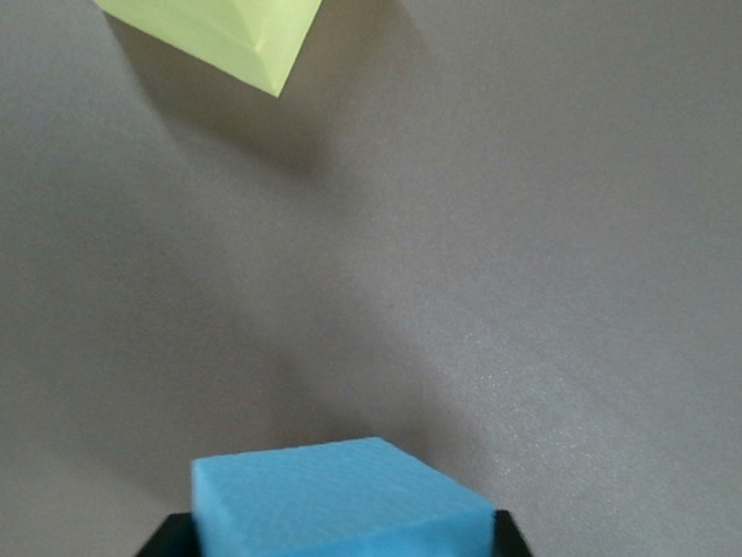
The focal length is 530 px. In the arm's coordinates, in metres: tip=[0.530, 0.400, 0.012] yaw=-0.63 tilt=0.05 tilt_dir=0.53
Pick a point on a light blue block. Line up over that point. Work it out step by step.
Light blue block: pixel (346, 552)
Where the gripper would land: (340, 524)
Gap right in the picture ≈ 0.004 m
Gap up in the picture ≈ 0.019 m (measured parallel to the ground, though from here the point appears below the landing spot)
Picture right, in the arm's axes = (cos(yaw), sin(yaw)) = (cos(-0.63), sin(-0.63)) = (0.808, -0.589)
Picture up, in the arm's axes = (-sin(yaw), cos(yaw)) = (0.589, 0.808)
Move = gap right × picture right + gap up × picture up = 0.004 × (0.808, -0.589) + 0.019 × (0.589, 0.808) = (0.014, 0.013) m
Target = tip + move = (0.530, 0.400) + (0.014, 0.013) = (0.544, 0.413) m
Length of the move = √(0.014² + 0.013²) = 0.019 m
Lined up before the move (within 0.02 m)? 0.019 < 0.02, so yes
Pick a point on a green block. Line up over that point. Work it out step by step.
Green block: pixel (251, 40)
Where the gripper would land: (340, 524)
Gap right in the picture ≈ -0.018 m
Gap up in the picture ≈ 0.133 m
Picture right, in the arm's axes = (cos(yaw), sin(yaw)) = (cos(-0.63), sin(-0.63)) = (0.808, -0.589)
Picture up, in the arm's axes = (-sin(yaw), cos(yaw)) = (0.589, 0.808)
Move = gap right × picture right + gap up × picture up = -0.018 × (0.808, -0.589) + 0.133 × (0.589, 0.808) = (0.064, 0.118) m
Target = tip + move = (0.530, 0.400) + (0.064, 0.118) = (0.594, 0.518) m
Length of the move = √(0.064² + 0.118²) = 0.134 m
Lined up before the move (within 0.02 m)? 0.134 ≥ 0.02, so no
